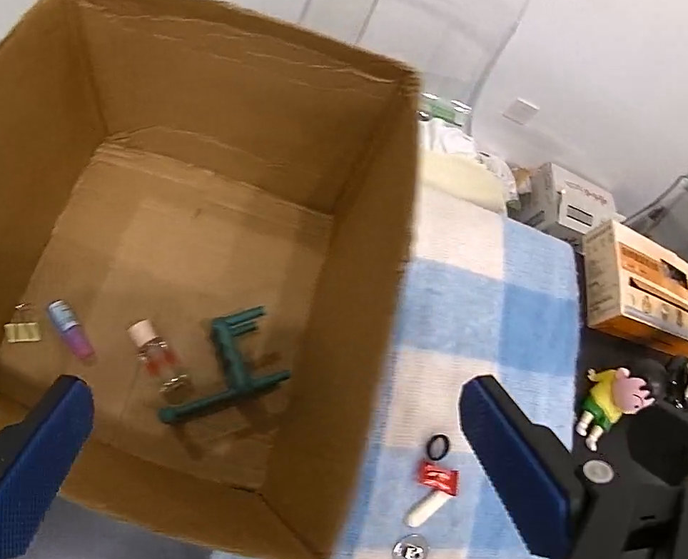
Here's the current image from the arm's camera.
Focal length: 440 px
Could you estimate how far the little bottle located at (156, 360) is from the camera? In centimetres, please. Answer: Roughly 33.6cm
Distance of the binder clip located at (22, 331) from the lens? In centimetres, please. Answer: Roughly 30.7cm
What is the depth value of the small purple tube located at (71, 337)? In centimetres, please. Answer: Roughly 31.5cm
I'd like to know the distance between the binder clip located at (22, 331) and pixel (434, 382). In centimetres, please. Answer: Roughly 39.8cm
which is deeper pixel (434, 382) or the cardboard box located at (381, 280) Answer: Pixel (434, 382)
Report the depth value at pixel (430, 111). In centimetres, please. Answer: Roughly 97.3cm
